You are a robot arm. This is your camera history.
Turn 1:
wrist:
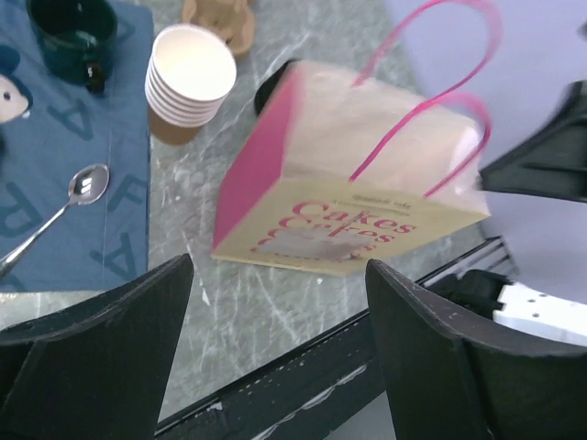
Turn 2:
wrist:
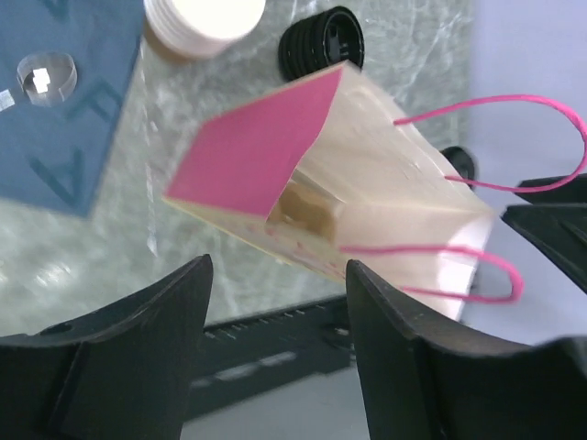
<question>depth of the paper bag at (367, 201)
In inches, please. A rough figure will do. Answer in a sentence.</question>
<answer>I'd estimate 17 inches.</answer>
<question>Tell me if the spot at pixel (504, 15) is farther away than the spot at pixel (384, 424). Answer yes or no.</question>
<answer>Yes.</answer>
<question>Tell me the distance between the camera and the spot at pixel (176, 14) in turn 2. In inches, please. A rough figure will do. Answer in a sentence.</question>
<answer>That's 11 inches.</answer>
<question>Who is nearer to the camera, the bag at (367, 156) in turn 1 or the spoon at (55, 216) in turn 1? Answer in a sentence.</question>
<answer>That's the bag.</answer>
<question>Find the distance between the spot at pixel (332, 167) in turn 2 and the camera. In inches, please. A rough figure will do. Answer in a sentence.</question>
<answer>The spot at pixel (332, 167) in turn 2 sits about 16 inches away.</answer>
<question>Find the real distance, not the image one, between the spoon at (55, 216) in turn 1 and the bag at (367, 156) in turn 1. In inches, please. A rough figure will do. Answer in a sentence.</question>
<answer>They're about 14 inches apart.</answer>
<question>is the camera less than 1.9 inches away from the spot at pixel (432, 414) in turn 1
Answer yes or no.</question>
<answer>No.</answer>
